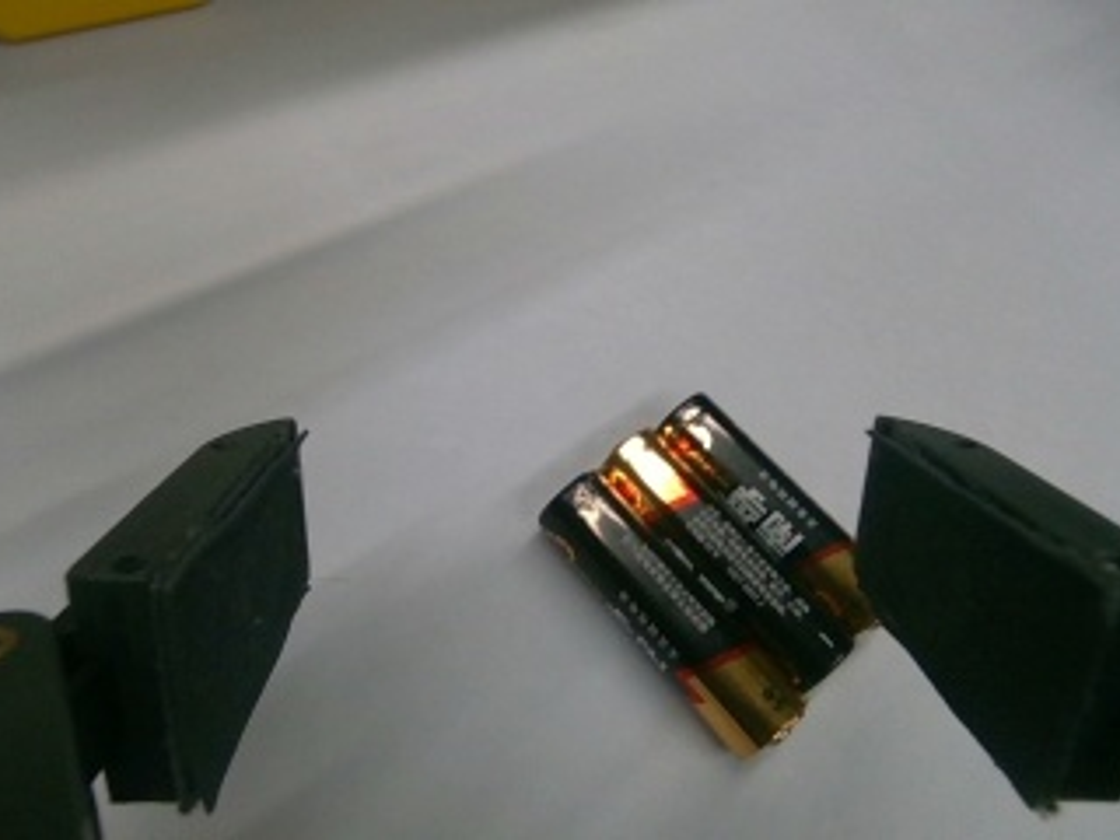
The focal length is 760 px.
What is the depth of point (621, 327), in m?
0.166
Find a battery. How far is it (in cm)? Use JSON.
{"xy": [796, 533], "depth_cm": 13.2}
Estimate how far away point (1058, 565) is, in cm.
6.5
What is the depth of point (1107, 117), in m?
0.253
